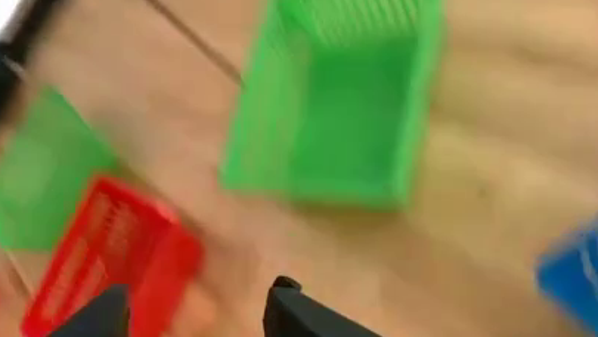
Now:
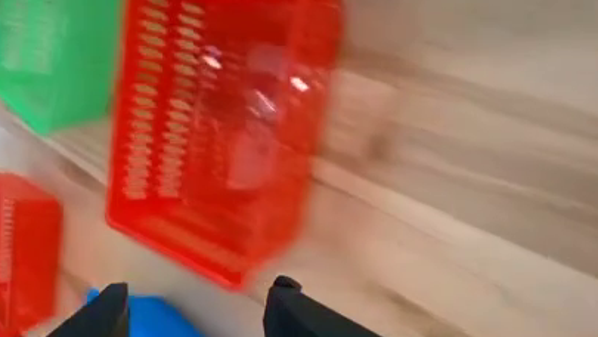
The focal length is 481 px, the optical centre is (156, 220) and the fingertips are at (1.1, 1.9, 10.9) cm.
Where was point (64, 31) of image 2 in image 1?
[46, 188]
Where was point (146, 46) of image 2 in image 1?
[93, 219]
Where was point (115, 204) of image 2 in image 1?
[32, 314]
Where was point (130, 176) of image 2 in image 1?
[51, 296]
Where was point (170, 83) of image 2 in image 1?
[99, 246]
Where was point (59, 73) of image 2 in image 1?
[34, 208]
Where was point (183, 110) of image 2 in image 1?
[102, 265]
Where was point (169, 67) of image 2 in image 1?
[101, 237]
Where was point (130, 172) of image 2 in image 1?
[52, 292]
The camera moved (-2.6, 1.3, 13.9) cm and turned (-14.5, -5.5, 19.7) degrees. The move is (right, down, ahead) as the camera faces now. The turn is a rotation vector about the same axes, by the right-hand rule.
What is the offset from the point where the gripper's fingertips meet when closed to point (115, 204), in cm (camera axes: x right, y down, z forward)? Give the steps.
In image 1: (32, 314)
Lens distortion: small
With the camera's turn undone = (32, 314) rotated by (14.5, 5.5, -19.7) degrees = (99, 220)
Parallax in x = 99 - 115 = -16 px
Pixels from centre = 99 - 156 = -57 px
Depth = (focal length * move right - pixels from centre * move ahead) / parallax = (481 * (-2.6) - (-57) * 13.9) / (-16) = (-1250.6 - (-792.3)) / (-16) = -458.3 / (-16) = 28.6 cm
Right of the camera = (x - centre x) * depth / focal length = (115 - 156) * 28.6 / 481 = -2.4 cm
Down from the camera = (y - centre y) * depth / focal length = (204 - 220) * 28.6 / 481 = -1.0 cm
From the fingertips = (right, down, depth) - fingertips = (-2.4, -1.0, 28.6) - (1.1, 1.9, 10.9) = (-3.5, -2.9, 17.7) cm
Between the fingers? no
